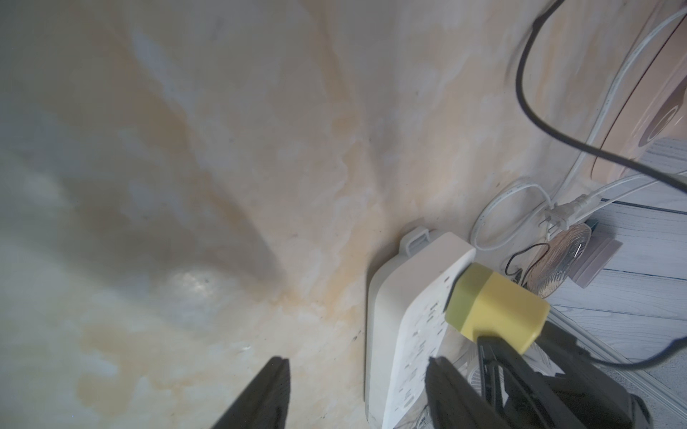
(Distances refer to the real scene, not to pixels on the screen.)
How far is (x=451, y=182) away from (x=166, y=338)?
15.9 centimetres

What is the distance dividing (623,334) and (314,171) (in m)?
0.96

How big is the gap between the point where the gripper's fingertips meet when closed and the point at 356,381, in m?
0.17

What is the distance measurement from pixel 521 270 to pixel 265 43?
1.477 feet

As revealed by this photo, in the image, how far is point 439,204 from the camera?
15.5 centimetres

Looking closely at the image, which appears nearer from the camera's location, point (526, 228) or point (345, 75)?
point (345, 75)

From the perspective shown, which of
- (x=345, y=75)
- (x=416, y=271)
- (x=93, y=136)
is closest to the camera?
(x=93, y=136)

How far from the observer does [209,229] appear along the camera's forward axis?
0.08 m

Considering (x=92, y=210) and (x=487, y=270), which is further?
(x=487, y=270)

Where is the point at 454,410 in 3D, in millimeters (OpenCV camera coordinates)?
(31, 51, 68)

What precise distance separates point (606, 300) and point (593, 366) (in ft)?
2.08

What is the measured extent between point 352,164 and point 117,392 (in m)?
0.12

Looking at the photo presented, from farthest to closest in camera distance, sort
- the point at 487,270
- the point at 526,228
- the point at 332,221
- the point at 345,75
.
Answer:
1. the point at 526,228
2. the point at 487,270
3. the point at 332,221
4. the point at 345,75

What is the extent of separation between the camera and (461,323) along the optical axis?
0.564 feet

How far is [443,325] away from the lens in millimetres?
195

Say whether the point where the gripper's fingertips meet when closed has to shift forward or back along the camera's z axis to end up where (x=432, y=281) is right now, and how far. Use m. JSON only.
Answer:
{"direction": "forward", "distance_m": 0.042}

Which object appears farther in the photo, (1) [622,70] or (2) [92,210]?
(1) [622,70]

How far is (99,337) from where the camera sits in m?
0.08

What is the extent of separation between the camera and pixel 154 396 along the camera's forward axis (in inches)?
4.08

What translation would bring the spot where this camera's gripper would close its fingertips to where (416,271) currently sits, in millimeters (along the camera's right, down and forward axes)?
(40, -23, 46)

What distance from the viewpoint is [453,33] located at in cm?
9.5

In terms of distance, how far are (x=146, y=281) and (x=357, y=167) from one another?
0.275 ft

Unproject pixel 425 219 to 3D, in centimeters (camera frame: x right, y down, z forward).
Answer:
(5.0, -0.1, 15.4)

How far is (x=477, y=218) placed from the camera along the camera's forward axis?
0.20 m

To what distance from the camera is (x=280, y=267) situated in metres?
0.11

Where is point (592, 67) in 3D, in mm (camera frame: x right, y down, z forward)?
(179, -106, 176)

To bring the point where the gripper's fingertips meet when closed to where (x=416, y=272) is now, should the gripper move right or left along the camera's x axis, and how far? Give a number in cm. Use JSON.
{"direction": "right", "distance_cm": 4.0}
